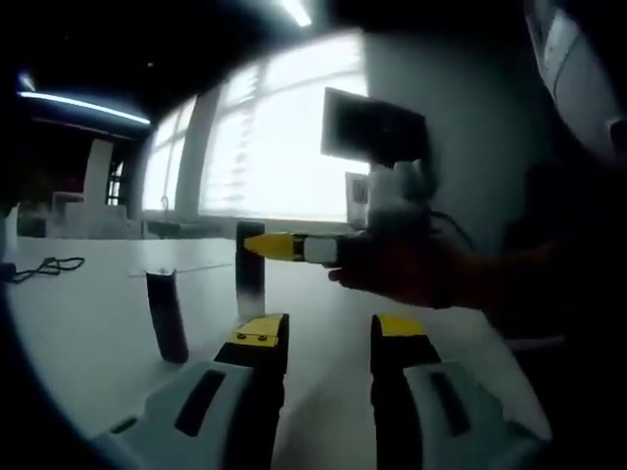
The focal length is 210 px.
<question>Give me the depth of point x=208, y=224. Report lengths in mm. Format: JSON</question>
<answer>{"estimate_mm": 1926}</answer>
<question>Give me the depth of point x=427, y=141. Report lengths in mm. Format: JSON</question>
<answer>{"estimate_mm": 1008}</answer>
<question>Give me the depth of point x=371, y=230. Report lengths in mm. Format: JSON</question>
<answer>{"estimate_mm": 193}</answer>
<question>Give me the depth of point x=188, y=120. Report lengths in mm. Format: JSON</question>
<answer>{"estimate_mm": 2292}</answer>
